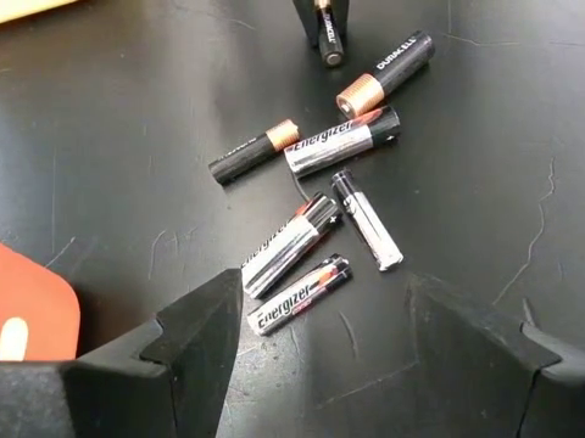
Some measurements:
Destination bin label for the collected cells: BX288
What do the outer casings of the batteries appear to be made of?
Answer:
The outer casings of the batteries appear to be made of metal.
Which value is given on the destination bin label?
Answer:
The destination bin label gives the value BX288.
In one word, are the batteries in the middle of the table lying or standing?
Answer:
Lying
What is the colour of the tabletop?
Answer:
The tabletop is black.
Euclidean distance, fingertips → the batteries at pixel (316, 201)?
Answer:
6.2 cm
